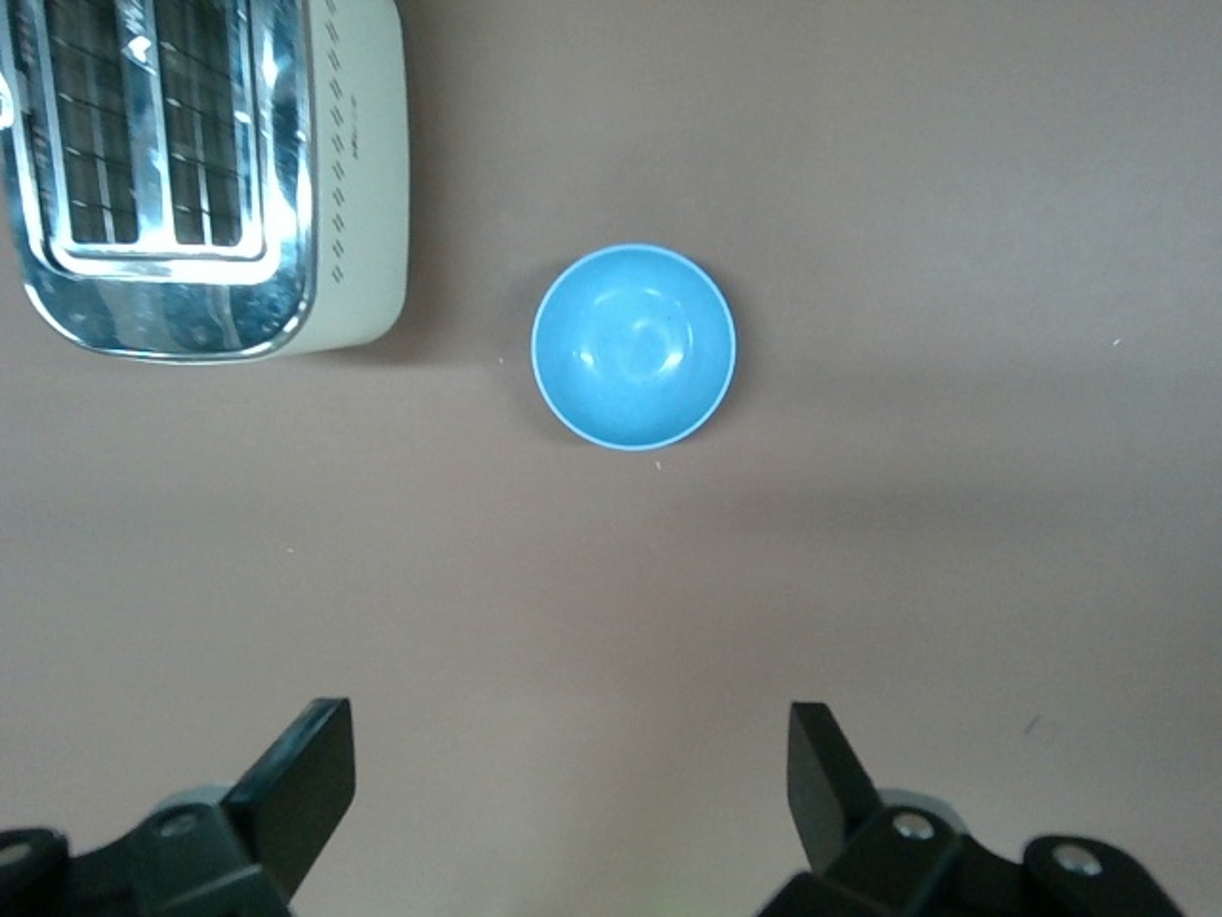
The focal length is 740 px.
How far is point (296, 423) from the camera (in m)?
0.565
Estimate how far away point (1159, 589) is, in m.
0.572
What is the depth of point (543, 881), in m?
0.643
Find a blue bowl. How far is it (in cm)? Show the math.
Location: (634, 344)
Edges: (634, 245), (634, 449)
Apparent span = 449 − 245 = 204 px
Physical span ≈ 13.9 cm
Depth = focal length × physical span ÷ apparent span = 740 × 13.9 ÷ 204 = 50.4 cm
